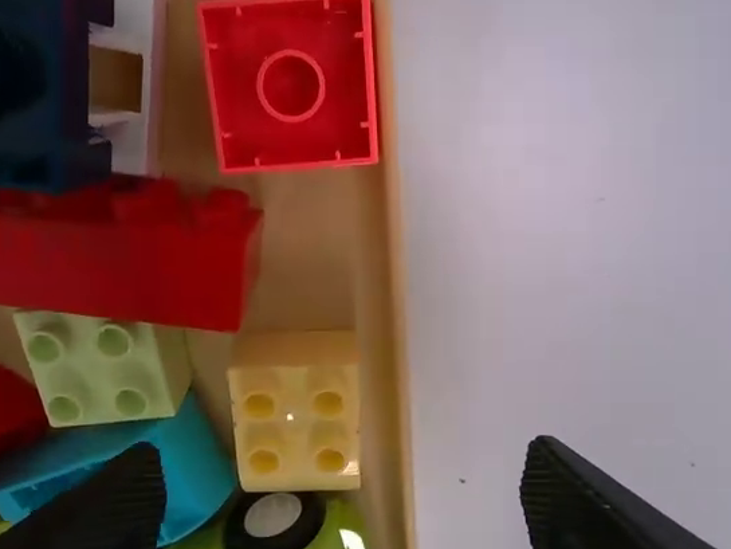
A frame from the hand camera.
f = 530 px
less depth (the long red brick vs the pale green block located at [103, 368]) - the long red brick
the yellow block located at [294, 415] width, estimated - 3.1cm
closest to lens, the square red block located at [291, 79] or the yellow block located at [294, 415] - the square red block
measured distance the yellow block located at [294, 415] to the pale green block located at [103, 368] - 4.7cm
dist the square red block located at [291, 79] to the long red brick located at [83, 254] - 5.3cm
